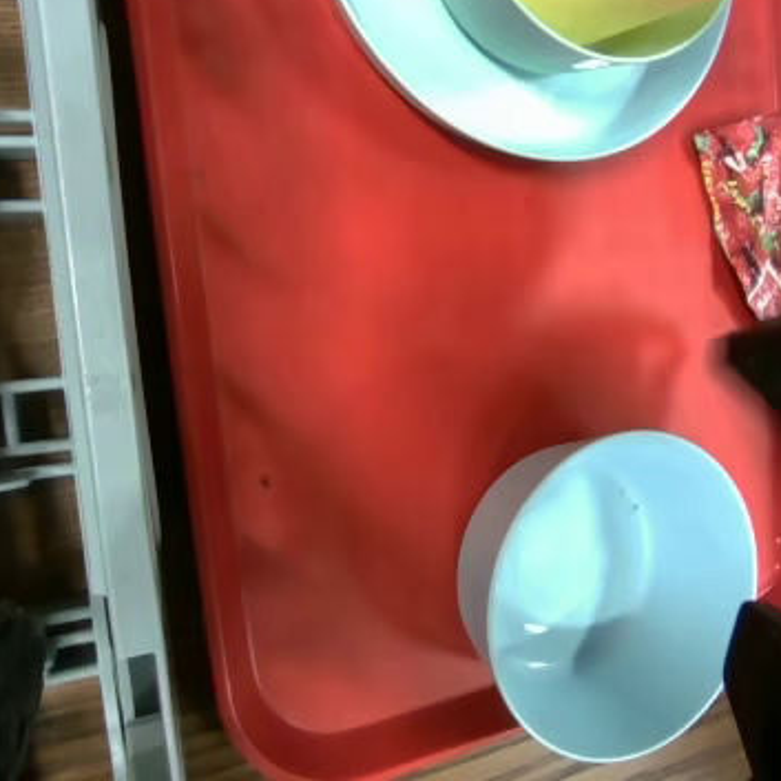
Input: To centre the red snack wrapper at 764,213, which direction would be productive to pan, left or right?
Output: Right.
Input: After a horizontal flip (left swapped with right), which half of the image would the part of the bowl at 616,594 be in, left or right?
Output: Left.
